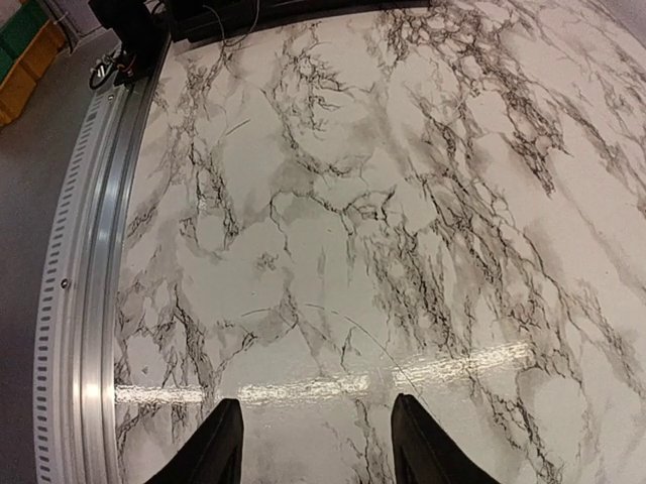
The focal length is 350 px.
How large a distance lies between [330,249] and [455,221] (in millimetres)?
97

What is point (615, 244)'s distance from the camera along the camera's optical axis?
0.212 m

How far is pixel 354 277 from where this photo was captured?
9.65 inches

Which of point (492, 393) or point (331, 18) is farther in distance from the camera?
point (331, 18)

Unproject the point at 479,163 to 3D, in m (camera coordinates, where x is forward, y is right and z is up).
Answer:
(0.264, 0.138, 0.063)

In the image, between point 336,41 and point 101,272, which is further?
point 336,41

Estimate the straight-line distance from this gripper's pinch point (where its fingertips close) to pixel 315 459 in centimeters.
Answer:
14.0

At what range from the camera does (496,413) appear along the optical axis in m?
0.188

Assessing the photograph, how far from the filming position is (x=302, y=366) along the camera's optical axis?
0.743ft

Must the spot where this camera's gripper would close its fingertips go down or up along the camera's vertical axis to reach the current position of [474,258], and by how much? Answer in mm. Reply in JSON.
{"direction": "up", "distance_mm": 38}

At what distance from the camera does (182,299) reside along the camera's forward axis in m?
0.263

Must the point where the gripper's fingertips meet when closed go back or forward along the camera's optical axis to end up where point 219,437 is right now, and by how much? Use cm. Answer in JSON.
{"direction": "back", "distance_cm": 2.1}

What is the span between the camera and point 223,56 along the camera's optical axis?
391 millimetres

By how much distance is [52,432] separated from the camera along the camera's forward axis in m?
0.234

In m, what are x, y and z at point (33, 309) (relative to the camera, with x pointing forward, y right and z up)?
(0.294, -0.312, -0.077)

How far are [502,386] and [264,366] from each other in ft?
0.537

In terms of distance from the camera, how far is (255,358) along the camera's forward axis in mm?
234

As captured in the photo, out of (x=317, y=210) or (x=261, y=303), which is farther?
(x=317, y=210)

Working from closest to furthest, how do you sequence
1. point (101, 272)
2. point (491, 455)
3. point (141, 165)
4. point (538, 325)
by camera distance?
point (491, 455) < point (538, 325) < point (101, 272) < point (141, 165)

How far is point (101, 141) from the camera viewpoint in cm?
37.7

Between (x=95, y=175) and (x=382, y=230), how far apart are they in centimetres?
33.1

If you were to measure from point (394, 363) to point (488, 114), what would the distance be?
23.6 cm

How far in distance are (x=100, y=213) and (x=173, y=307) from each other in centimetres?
15.5

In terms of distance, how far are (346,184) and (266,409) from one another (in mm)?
182

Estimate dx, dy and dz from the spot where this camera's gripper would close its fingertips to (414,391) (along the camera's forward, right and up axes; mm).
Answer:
(112, 64, -47)

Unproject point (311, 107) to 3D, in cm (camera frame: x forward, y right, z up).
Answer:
(32.1, -0.3, 12.8)

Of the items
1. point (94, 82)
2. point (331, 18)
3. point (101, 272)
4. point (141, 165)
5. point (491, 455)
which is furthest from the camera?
point (94, 82)
